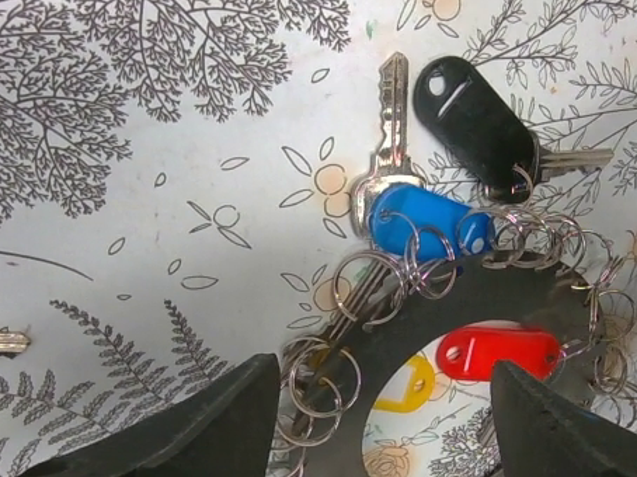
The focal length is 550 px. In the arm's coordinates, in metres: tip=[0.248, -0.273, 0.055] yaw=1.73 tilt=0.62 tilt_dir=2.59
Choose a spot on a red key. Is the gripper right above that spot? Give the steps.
Red key: pixel (469, 352)
Going straight down, the gripper lands at: (339, 322)
Gap right in the picture: about 0.050 m
Gap up in the picture: about -0.021 m
Picture right, in the arm's axes = (cos(yaw), sin(yaw)) = (cos(1.73), sin(1.73)) = (-0.159, 0.987)
Picture up, in the arm's axes = (-sin(yaw), cos(yaw)) = (-0.987, -0.159)
Move = gap right * picture right + gap up * picture up = 0.050 * (-0.159, 0.987) + (-0.021) * (-0.987, -0.159) = (0.013, 0.053) m
New position = tip + move = (0.248, -0.273) + (0.013, 0.053) = (0.261, -0.220) m
Length of the move = sqrt(0.013^2 + 0.053^2) = 0.055 m
Lined up (within 0.02 m)? 0.055 >= 0.02, so no
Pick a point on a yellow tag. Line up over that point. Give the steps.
Yellow tag: pixel (421, 380)
Going straight down, the gripper lands at: (339, 322)
Gap right in the picture: about 0.033 m
Gap up in the picture: about -0.033 m
Picture right, in the arm's axes = (cos(yaw), sin(yaw)) = (cos(1.73), sin(1.73)) = (-0.159, 0.987)
Picture up, in the arm's axes = (-sin(yaw), cos(yaw)) = (-0.987, -0.159)
Move = gap right * picture right + gap up * picture up = 0.033 * (-0.159, 0.987) + (-0.033) * (-0.987, -0.159) = (0.027, 0.038) m
New position = tip + move = (0.248, -0.273) + (0.027, 0.038) = (0.275, -0.235) m
Length of the move = sqrt(0.027^2 + 0.038^2) = 0.047 m
Lined up to begin with (within 0.02 m)? 0.047 >= 0.02, so no
